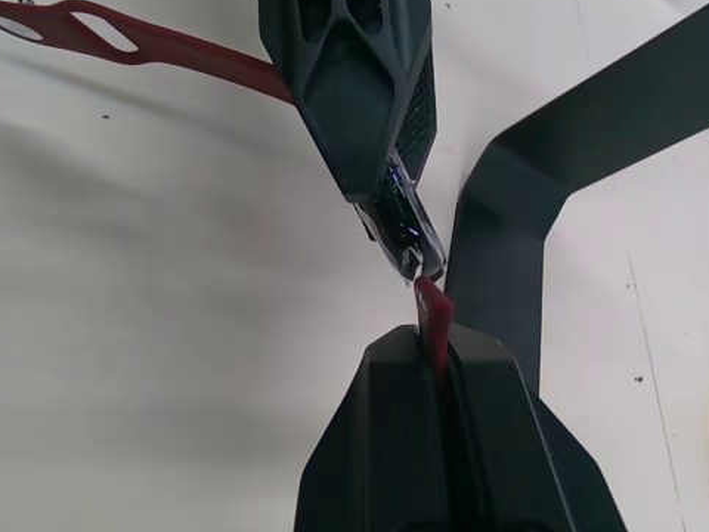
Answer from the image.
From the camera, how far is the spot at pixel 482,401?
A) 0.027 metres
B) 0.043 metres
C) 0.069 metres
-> C
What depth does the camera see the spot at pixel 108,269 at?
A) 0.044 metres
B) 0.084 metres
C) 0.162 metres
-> C
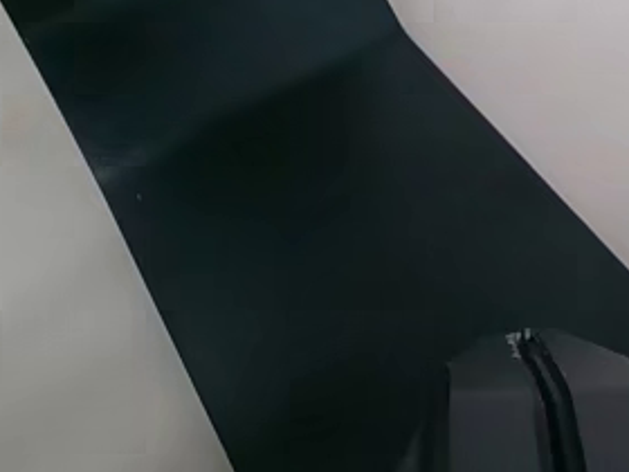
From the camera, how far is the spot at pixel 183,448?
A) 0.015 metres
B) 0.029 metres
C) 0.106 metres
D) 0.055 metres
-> C
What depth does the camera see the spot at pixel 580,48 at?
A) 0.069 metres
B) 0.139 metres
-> B
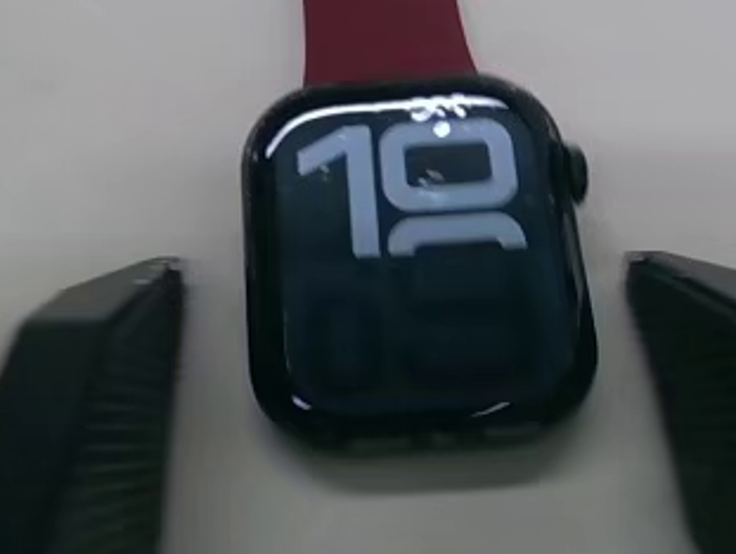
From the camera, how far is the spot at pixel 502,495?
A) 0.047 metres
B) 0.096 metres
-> B
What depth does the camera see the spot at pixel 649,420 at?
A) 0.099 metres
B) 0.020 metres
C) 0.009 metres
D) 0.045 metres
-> A
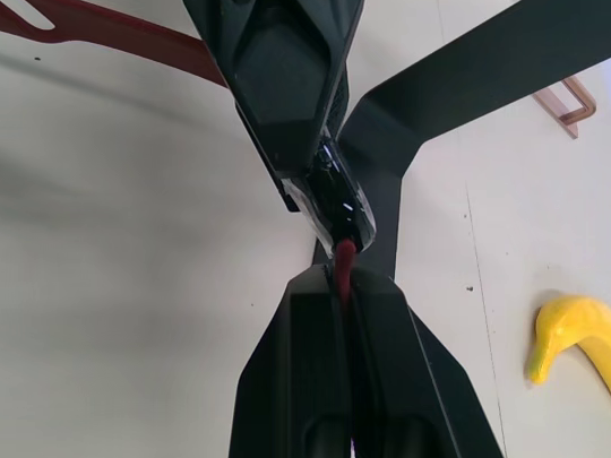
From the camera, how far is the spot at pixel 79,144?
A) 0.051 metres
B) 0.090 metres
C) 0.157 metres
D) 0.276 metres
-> C
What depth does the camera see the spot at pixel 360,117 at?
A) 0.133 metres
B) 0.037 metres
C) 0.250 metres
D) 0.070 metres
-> C
